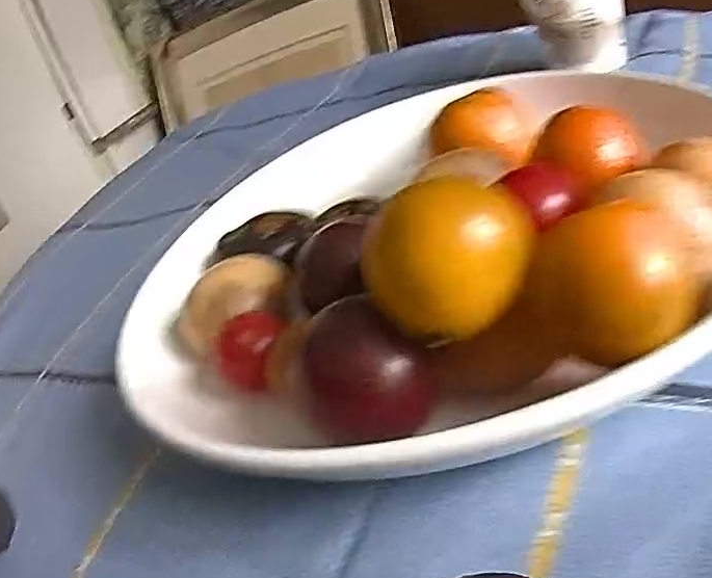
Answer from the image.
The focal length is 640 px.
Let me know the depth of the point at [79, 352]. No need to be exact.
14 in

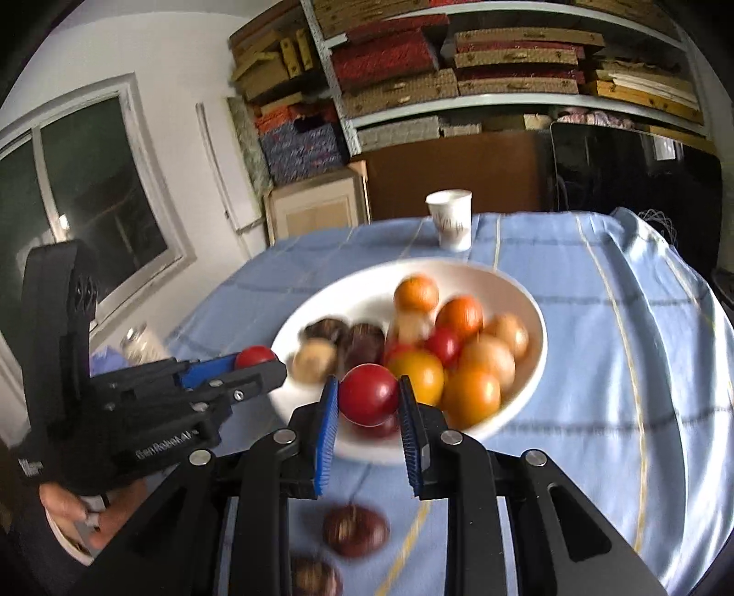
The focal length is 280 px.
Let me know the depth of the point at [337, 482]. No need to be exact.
7 in

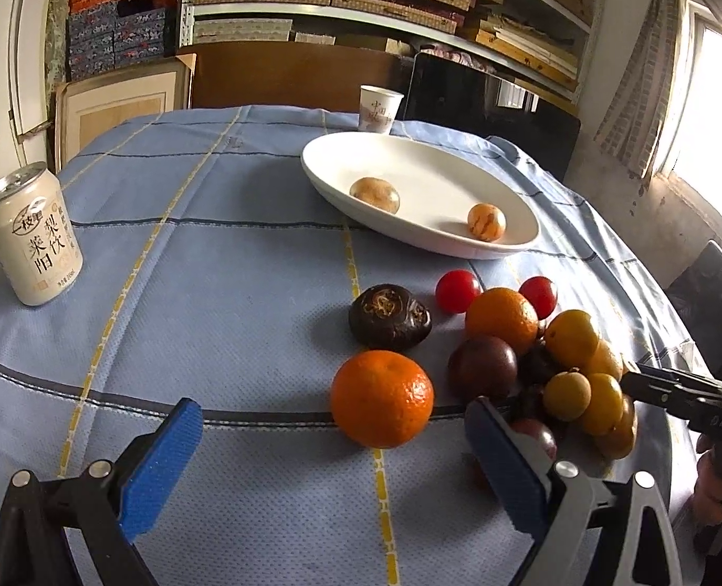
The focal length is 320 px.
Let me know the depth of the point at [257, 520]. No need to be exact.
4 in

